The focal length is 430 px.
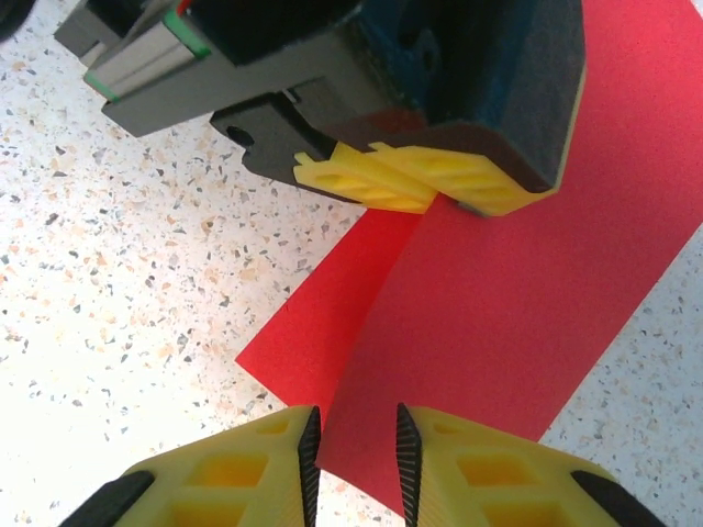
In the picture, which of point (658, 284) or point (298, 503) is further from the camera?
point (658, 284)

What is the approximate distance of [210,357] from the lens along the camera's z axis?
0.14 metres

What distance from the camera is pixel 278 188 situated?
14.4 centimetres

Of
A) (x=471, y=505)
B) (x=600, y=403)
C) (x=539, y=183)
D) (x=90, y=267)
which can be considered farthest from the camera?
(x=600, y=403)

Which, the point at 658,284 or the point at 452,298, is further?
the point at 658,284

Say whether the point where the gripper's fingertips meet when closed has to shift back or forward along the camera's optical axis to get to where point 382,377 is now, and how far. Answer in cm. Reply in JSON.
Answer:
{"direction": "forward", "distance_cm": 4.6}

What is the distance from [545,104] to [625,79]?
0.11 meters

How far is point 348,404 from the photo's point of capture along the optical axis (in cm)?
13.6

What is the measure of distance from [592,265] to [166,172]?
15.0 cm

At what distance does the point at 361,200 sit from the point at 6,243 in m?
0.11

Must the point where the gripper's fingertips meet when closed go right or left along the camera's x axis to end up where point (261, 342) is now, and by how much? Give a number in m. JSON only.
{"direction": "left", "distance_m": 0.031}

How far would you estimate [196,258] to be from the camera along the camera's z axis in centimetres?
13.9

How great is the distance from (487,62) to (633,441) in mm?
158

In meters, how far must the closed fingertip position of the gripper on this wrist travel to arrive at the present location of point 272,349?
0.06

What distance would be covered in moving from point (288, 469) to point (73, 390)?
0.333ft

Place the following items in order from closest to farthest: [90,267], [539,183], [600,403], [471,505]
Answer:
1. [471,505]
2. [539,183]
3. [90,267]
4. [600,403]

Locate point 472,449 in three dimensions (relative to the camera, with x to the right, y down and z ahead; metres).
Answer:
(0.020, 0.030, 0.070)

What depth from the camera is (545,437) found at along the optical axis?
5.98 inches

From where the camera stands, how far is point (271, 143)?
85 millimetres

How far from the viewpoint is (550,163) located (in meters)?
0.08

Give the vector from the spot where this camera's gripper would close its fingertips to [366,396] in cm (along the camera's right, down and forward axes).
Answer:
(0.3, 0.7, 4.5)

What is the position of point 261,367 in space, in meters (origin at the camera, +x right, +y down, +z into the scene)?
(-0.029, 0.032, 0.139)

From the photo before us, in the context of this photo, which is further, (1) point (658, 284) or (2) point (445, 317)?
(1) point (658, 284)

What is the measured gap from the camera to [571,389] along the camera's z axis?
152 millimetres

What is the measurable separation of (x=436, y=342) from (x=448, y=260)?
0.03m

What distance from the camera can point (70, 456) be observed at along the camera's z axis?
0.13 metres

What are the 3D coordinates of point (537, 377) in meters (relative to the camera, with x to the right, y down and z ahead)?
(0.064, 0.038, 0.149)
